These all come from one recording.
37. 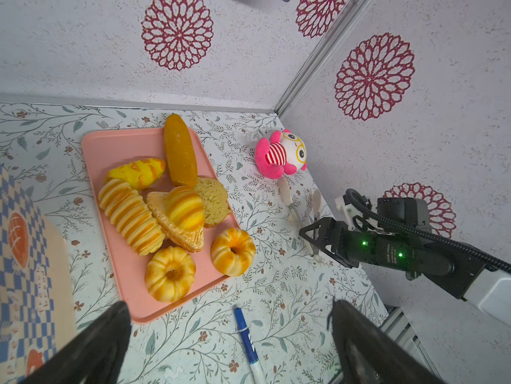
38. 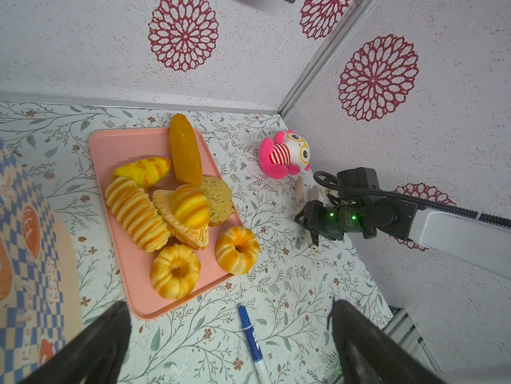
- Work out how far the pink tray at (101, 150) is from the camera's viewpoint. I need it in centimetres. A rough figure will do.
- 43 centimeters from the camera.
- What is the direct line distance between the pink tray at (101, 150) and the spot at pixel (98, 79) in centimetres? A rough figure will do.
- Just about 18 centimeters.
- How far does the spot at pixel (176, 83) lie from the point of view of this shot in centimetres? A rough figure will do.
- Roughly 59 centimeters from the viewpoint.
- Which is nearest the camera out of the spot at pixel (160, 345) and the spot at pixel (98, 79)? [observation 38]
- That's the spot at pixel (160, 345).
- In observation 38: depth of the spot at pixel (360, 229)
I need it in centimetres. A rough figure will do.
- 45 centimeters or so.
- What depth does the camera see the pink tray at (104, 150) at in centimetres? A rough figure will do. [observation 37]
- The camera is 44 centimeters from the pink tray at (104, 150).
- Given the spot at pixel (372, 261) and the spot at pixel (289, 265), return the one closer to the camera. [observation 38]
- The spot at pixel (289, 265).
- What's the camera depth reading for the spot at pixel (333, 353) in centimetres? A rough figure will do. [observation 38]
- The depth is 50 centimeters.
